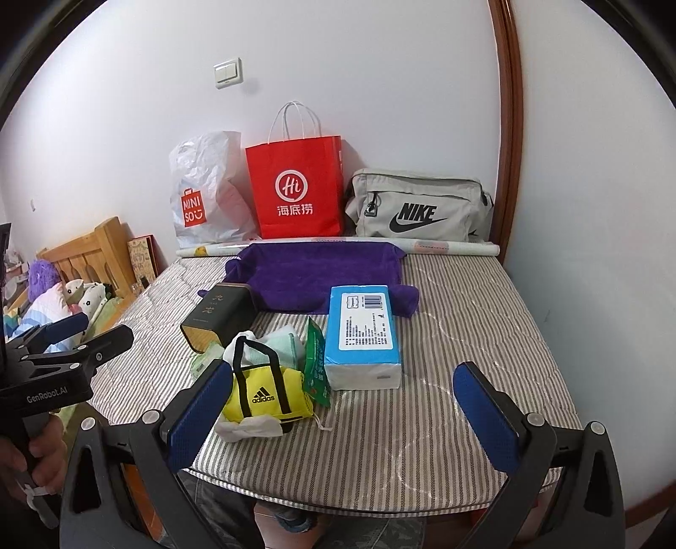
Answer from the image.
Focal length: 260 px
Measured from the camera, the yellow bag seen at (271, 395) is 10.6 in away.
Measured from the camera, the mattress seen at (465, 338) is 14.8 in away.
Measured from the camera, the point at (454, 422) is 10.3 in away.
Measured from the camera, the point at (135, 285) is 30.6 in away.
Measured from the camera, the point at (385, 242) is 23.4 in away.
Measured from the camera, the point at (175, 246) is 34.0 in away.
